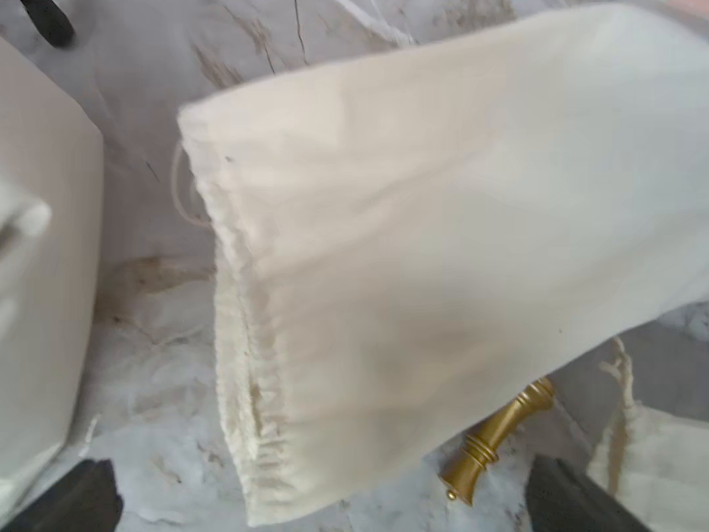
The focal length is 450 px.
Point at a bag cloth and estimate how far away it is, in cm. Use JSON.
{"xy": [471, 201], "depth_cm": 18.5}
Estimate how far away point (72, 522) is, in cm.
8.1
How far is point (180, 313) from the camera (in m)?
0.232
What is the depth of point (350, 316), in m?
0.184
